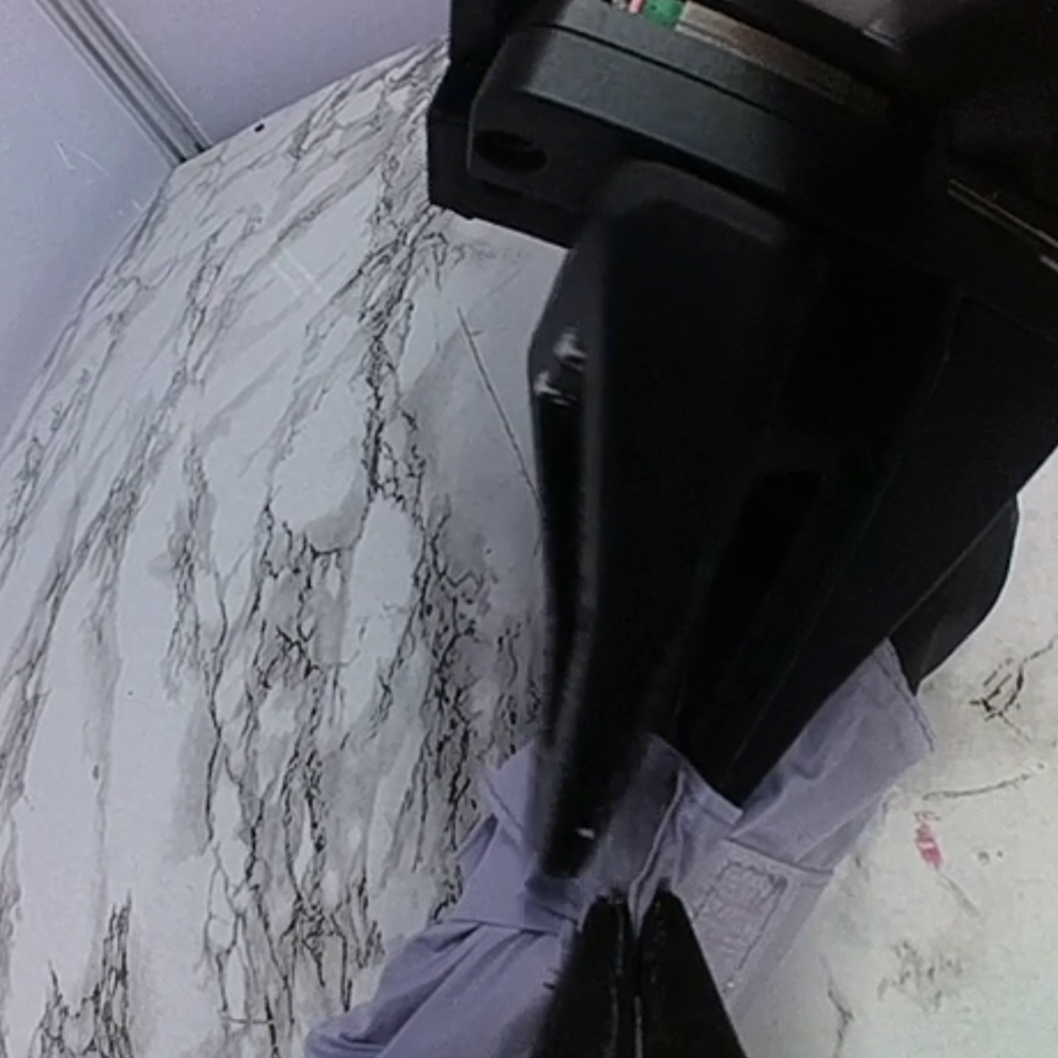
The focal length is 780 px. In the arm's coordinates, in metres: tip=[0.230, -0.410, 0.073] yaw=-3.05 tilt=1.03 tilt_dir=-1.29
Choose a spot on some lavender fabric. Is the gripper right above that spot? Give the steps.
Lavender fabric: pixel (461, 997)
Spot straight below the gripper: (736, 939)
Gap right in the picture ≈ -0.023 m
Gap up in the picture ≈ -0.011 m
Picture right, in the arm's axes = (cos(yaw), sin(yaw)) = (cos(-3.05), sin(-3.05)) = (-0.996, -0.091)
Picture up, in the arm's axes = (-sin(yaw), cos(yaw)) = (0.091, -0.996)
Move = gap right * picture right + gap up * picture up = -0.023 * (-0.996, -0.091) + (-0.011) * (0.091, -0.996) = (0.022, 0.013) m
Target = tip + move = (0.230, -0.410) + (0.022, 0.013) = (0.252, -0.397) m
Length of the move = sqrt(0.022^2 + 0.013^2) = 0.026 m
Lined up (within 0.02 m)? 0.026 >= 0.02, so no
